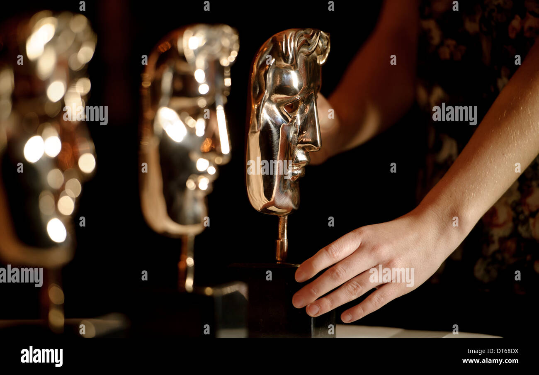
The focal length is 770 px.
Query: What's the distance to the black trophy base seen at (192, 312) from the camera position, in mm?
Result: Looks like 639 mm.
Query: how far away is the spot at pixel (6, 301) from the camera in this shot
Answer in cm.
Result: That's 66.0 cm.
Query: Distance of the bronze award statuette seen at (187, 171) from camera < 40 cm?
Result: no
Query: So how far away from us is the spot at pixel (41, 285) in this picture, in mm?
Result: That's 639 mm.
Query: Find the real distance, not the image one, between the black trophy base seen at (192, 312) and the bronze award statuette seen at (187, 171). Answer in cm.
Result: I'd say 12.4 cm.
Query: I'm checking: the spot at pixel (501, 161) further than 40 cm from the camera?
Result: yes
